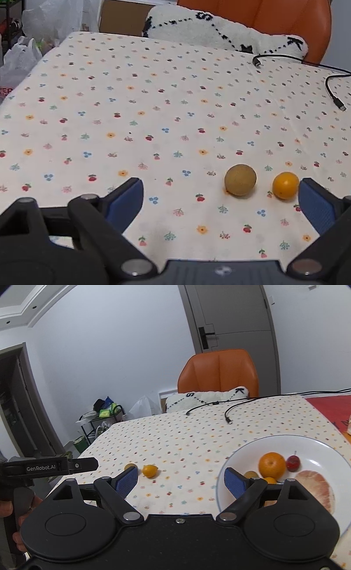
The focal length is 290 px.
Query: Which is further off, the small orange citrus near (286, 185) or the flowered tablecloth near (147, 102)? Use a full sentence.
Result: Between the small orange citrus near (286, 185) and the flowered tablecloth near (147, 102), the greater distance from the camera belongs to the flowered tablecloth.
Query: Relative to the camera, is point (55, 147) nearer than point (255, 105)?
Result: Yes.
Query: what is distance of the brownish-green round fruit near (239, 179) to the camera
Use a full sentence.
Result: The depth at the brownish-green round fruit near (239, 179) is 0.232 m.
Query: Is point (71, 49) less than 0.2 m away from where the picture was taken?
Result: No.
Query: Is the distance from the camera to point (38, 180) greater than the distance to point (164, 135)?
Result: No.
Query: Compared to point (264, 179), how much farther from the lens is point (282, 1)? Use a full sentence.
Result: How much farther point (282, 1) is than point (264, 179) from the camera: 0.518 m.
